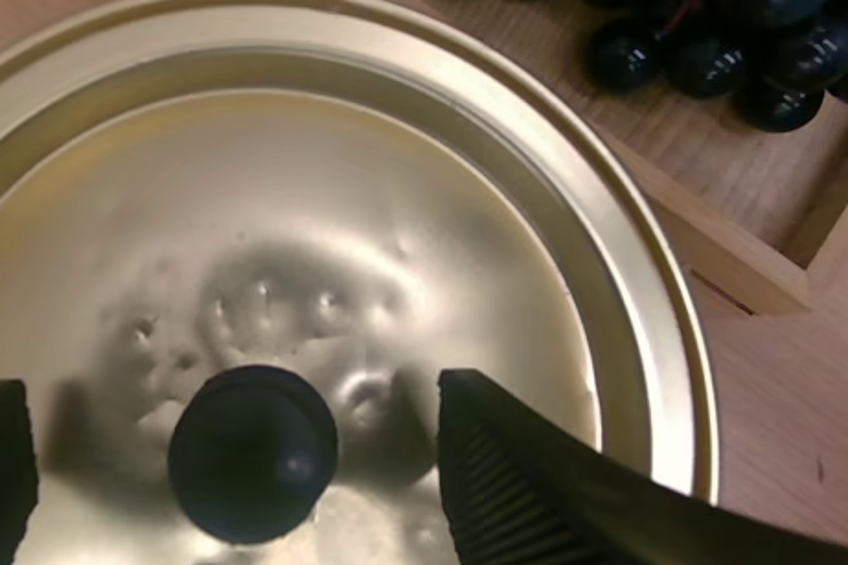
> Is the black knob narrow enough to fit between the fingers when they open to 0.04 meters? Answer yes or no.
yes
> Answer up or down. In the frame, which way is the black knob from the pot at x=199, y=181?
down
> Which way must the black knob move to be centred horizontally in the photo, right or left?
right
